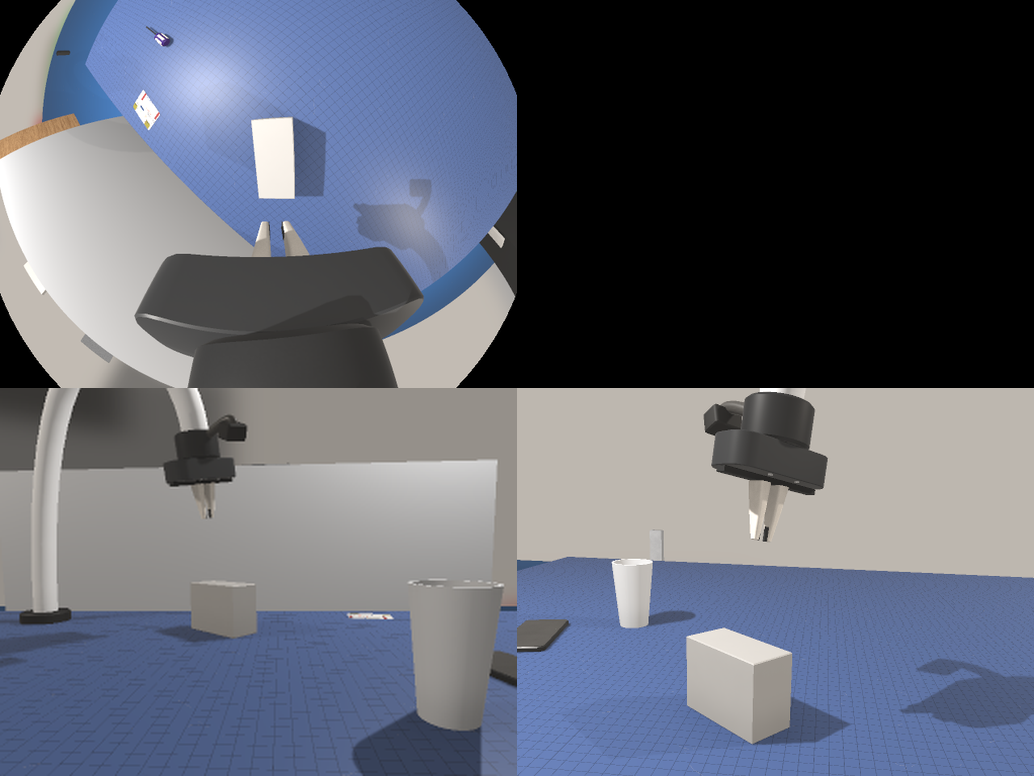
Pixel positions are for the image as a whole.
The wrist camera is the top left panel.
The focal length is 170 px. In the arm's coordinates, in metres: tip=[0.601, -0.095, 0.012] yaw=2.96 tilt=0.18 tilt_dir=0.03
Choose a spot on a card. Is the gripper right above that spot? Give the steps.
Card: pixel (146, 110)
Going straight down, the gripper lands at: (283, 175)
Error right in the picture ≈ -0.306 m
Error up in the picture ≈ 0.119 m
Picture right, in the arm's axes = (cos(yaw), sin(yaw)) = (cos(2.96), sin(2.96)) = (-0.984, 0.181)
Picture up, in the arm's axes = (-sin(yaw), cos(yaw)) = (-0.181, -0.984)
Move = error right × picture right + error up × picture up = -0.306 × (-0.984, 0.181) + 0.119 × (-0.181, -0.984) = (0.280, -0.172) m
New position = tip + move = (0.601, -0.095) + (0.280, -0.172) = (0.881, -0.267) m
Distance to move = √(0.280² + (-0.172)²) = 0.329 m
Lined up (within 0.02 m)? 0.329 ≥ 0.02, so no
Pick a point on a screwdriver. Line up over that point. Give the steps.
Screwdriver: pixel (160, 38)
Going straight down, the gripper lands at: (283, 175)
Error right in the picture ≈ -0.241 m
Error up in the picture ≈ 0.270 m
Picture right, in the arm's axes = (cos(yaw), sin(yaw)) = (cos(2.96), sin(2.96)) = (-0.984, 0.181)
Picture up, in the arm's axes = (-sin(yaw), cos(yaw)) = (-0.181, -0.984)
Move = error right × picture right + error up × picture up = -0.241 × (-0.984, 0.181) + 0.270 × (-0.181, -0.984) = (0.188, -0.309) m
New position = tip + move = (0.601, -0.095) + (0.188, -0.309) = (0.789, -0.404) m
Distance to move = √(0.188² + (-0.309)²) = 0.362 m
Already lined up (within 0.02 m)? 0.362 ≥ 0.02, so no
